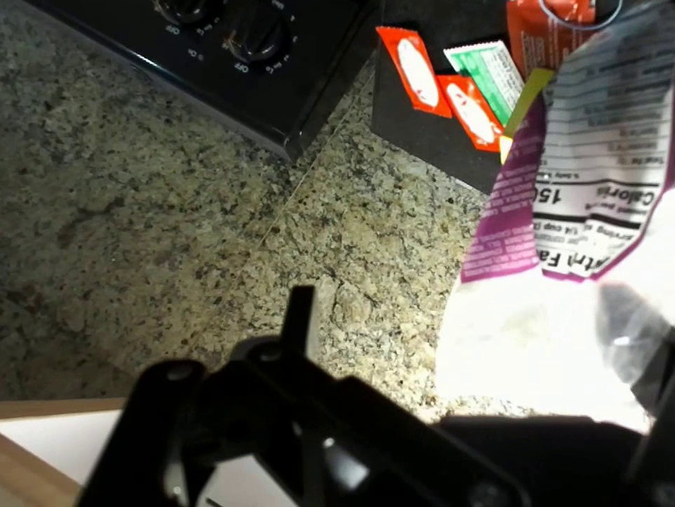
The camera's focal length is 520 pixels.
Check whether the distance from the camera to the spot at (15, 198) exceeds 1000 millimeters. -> no
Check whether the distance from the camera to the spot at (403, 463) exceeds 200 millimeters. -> no
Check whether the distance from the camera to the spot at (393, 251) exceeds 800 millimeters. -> no
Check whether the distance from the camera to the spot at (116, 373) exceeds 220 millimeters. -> yes
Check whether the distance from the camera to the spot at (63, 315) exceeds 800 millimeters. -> no
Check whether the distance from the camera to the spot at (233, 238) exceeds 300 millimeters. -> yes
